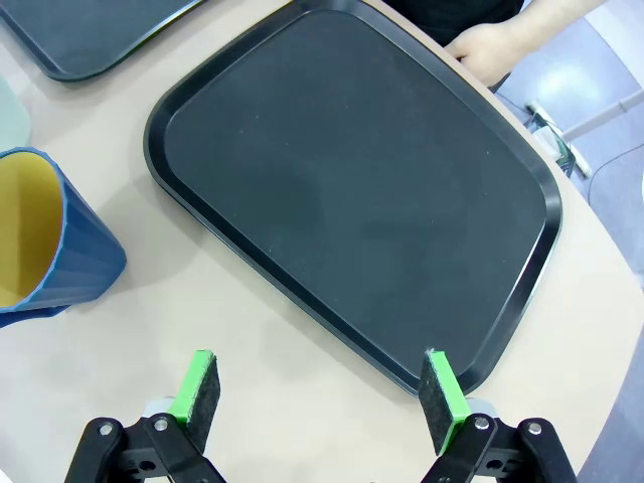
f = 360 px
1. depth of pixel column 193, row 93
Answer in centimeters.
26.3cm
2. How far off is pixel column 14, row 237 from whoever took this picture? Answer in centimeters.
16.5cm
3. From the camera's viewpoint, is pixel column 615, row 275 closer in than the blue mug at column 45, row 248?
nope
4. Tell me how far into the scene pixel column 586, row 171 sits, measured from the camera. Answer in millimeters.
1447mm
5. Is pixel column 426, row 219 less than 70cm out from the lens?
yep
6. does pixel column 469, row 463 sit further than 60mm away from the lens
yep
